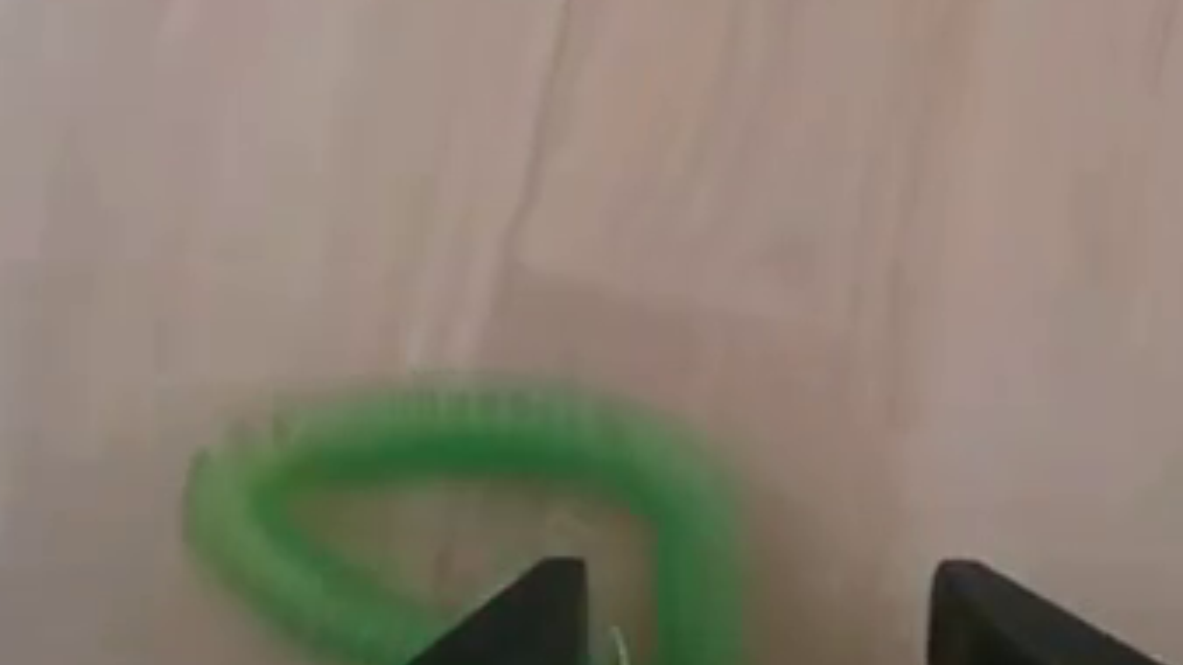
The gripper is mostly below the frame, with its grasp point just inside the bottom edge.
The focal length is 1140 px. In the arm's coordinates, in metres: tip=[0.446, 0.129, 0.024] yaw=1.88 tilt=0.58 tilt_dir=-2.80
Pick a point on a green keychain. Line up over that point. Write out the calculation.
Green keychain: pixel (456, 530)
Where the gripper would land: (758, 648)
Offset right in the picture ≈ -0.033 m
Offset up in the picture ≈ 0.014 m
Picture right, in the arm's axes = (cos(yaw), sin(yaw)) = (cos(1.88), sin(1.88)) = (-0.304, 0.953)
Picture up, in the arm's axes = (-sin(yaw), cos(yaw)) = (-0.953, -0.304)
Move = offset right × picture right + offset up × picture up = -0.033 × (-0.304, 0.953) + 0.014 × (-0.953, -0.304) = (-0.003, -0.036) m
Target = tip + move = (0.446, 0.129) + (-0.003, -0.036) = (0.443, 0.093) m
Length of the move = √((-0.003)² + (-0.036)²) = 0.036 m
Lined up before the move (within 0.02 m)? 0.036 ≥ 0.02, so no
